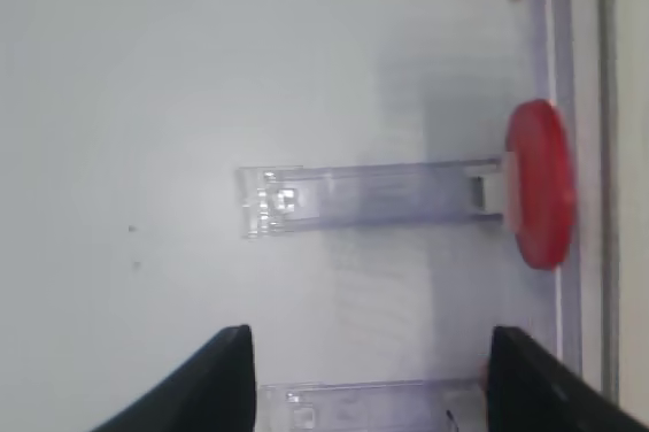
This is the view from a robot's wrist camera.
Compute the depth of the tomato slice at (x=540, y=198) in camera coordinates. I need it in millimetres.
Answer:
252 mm
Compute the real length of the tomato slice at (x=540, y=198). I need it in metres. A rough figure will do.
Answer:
0.08 m
